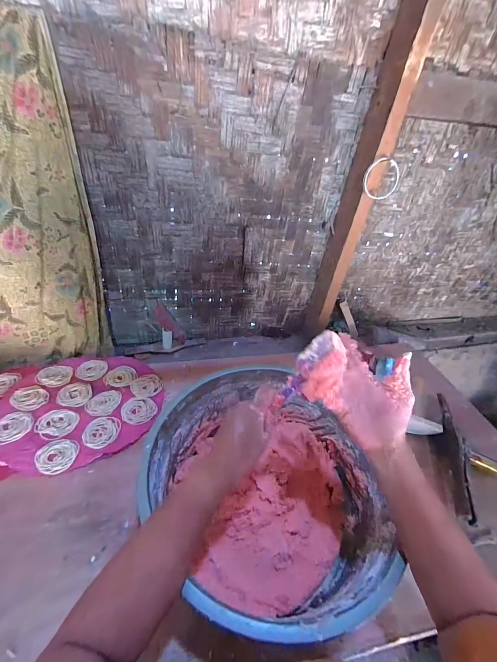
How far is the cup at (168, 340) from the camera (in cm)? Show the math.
Edge pixels: (167, 330), (167, 349)
True size ≈ 6.4 cm
Apparent size = 349 − 330 = 19 px
Focal length ≈ 290 px
Depth = focal length × true size ÷ apparent size = 290 × 6.4 ÷ 19 = 97.7 cm
